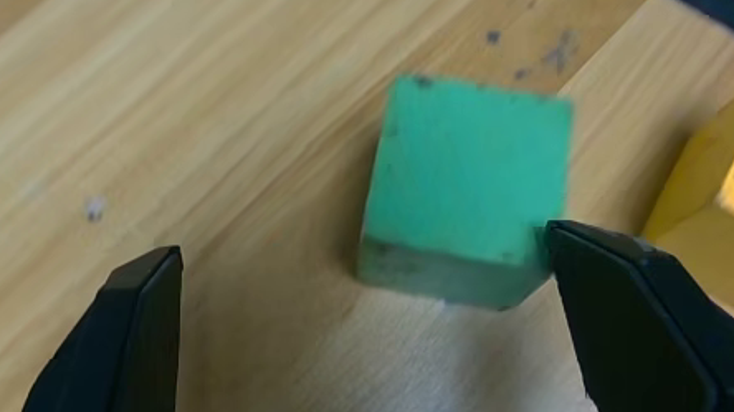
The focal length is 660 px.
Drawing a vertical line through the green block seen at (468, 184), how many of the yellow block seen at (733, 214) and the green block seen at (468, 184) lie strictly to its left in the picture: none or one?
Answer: none
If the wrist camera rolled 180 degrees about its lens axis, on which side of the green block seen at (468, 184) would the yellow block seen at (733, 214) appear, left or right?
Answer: left
